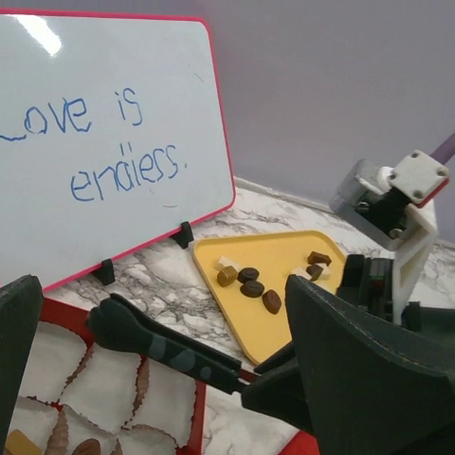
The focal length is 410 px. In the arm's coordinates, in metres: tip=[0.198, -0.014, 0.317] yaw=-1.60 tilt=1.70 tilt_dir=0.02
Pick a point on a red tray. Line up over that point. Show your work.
Red tray: pixel (59, 313)
Going straight down, the gripper lands: below the picture
Offset right in the picture: about -0.034 m
Offset up in the picture: about 0.166 m
Picture right, in the arm's axes = (cos(yaw), sin(yaw)) = (cos(-1.60), sin(-1.60)) = (-0.029, -1.000)
Picture up, in the arm's axes = (-sin(yaw), cos(yaw)) = (1.000, -0.029)
Move = offset right * picture right + offset up * picture up = -0.034 * (-0.029, -1.000) + 0.166 * (1.000, -0.029) = (0.167, 0.029) m
Goal = tip + move = (0.198, -0.014) + (0.167, 0.029) = (0.365, 0.015) m
Distance to move = sqrt(0.167^2 + 0.029^2) = 0.169 m
Lined up before moving (within 0.02 m)? 0.169 >= 0.02, so no
